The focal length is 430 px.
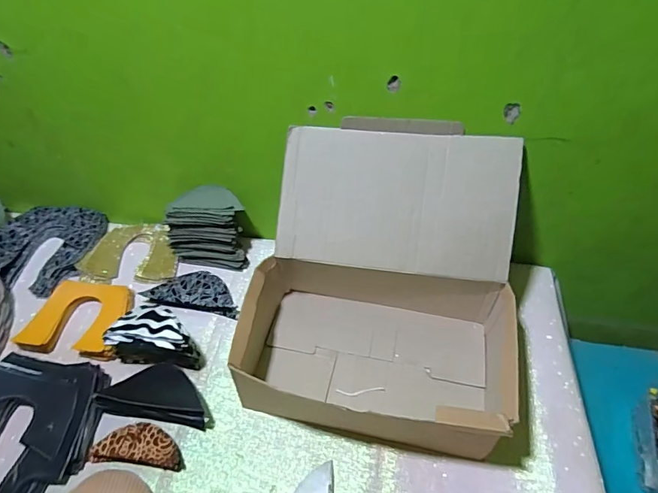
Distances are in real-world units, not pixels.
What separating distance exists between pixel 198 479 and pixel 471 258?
0.447 metres

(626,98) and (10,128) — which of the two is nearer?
(626,98)

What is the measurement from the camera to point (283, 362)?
62.0 cm

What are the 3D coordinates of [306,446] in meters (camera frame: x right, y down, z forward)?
(-0.029, 0.252, 0.545)

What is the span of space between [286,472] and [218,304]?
260 millimetres

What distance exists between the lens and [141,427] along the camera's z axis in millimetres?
539

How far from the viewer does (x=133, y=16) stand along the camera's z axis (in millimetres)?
524

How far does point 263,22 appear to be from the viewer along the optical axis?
0.530m

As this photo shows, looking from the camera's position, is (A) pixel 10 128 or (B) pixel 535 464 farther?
(A) pixel 10 128

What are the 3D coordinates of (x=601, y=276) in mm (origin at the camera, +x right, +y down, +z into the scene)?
(433, 49, 722)

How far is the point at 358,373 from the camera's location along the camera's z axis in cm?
61.4

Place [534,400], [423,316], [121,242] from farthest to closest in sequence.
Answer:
[121,242], [423,316], [534,400]

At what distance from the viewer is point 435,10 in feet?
1.702

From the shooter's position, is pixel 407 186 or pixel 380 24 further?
pixel 407 186

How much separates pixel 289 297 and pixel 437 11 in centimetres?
44.2

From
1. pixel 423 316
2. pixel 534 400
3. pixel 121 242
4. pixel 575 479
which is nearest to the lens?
pixel 575 479

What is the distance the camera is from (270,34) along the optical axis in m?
0.539

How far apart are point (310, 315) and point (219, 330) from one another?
143 mm

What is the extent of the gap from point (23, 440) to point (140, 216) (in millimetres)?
421

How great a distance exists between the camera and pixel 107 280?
0.723 meters

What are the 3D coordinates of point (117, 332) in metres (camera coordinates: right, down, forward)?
(-0.290, 0.118, 0.574)

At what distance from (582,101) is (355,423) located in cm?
48.0

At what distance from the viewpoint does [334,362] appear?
0.625m
